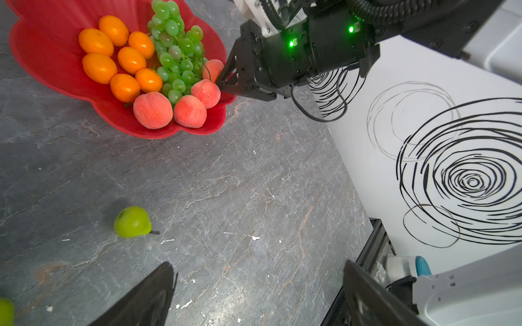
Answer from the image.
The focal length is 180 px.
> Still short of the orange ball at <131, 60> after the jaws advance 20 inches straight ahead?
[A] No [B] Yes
[A]
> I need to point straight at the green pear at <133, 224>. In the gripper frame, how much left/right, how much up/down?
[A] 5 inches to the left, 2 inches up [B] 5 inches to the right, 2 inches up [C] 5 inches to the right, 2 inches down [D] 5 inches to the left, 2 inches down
[D]
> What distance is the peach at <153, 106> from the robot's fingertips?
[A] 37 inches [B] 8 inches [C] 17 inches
[B]
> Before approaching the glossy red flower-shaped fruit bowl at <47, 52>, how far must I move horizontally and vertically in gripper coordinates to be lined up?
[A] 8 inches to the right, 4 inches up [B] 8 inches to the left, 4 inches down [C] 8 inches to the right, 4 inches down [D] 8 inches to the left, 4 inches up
[D]
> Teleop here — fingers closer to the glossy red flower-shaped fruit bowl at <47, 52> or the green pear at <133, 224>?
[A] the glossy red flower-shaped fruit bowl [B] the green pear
[B]
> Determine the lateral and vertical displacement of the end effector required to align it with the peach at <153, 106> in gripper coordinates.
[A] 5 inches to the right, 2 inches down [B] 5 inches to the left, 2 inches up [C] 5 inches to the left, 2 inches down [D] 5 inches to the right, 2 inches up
[B]
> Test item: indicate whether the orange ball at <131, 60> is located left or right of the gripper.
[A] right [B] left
[B]
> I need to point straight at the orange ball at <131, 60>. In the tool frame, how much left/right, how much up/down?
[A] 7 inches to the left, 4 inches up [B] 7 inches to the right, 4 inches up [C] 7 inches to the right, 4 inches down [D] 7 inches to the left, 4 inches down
[A]
